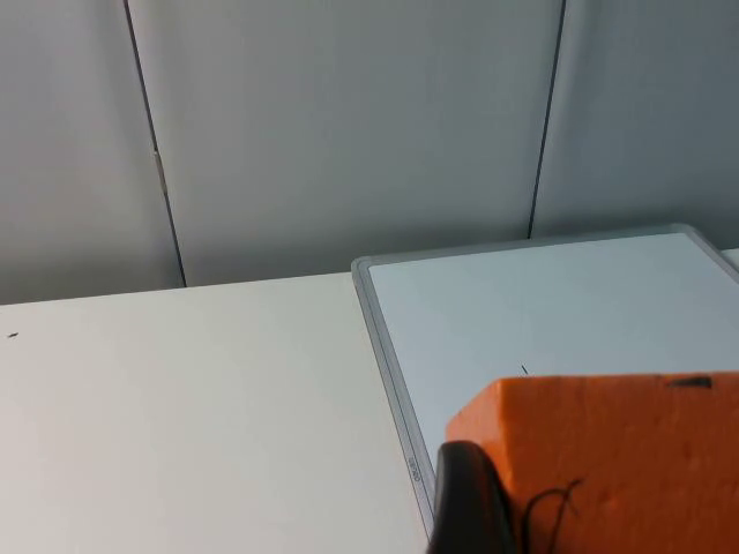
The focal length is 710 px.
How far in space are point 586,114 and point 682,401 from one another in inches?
27.26

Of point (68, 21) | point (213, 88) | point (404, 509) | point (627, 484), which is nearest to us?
point (627, 484)

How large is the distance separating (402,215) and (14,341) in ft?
1.367

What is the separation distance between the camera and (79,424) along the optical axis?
59.6 cm

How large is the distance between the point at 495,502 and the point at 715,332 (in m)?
0.644

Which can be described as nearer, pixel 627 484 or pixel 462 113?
pixel 627 484

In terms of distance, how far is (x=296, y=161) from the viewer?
0.745 metres

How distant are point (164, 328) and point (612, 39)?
523 mm

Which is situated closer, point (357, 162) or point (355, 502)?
point (355, 502)

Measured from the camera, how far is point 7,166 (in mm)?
707

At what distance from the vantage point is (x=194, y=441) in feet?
1.890

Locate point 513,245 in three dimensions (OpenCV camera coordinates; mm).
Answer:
(157, -50, 796)

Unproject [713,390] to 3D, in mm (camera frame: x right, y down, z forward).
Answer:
(51, 15, 108)

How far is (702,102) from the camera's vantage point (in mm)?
752

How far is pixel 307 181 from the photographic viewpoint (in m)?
0.761

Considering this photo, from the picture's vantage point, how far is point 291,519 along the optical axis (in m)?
0.513

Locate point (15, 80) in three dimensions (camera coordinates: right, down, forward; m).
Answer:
(-0.328, -0.193, 0.656)

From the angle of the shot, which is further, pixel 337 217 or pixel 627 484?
pixel 337 217

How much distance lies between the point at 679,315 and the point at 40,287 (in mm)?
674

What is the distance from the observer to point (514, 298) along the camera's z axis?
712 mm

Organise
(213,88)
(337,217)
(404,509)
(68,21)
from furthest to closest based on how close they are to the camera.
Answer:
(337,217), (213,88), (68,21), (404,509)

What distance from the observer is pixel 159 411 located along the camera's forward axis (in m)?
0.605

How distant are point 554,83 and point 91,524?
1.903 ft
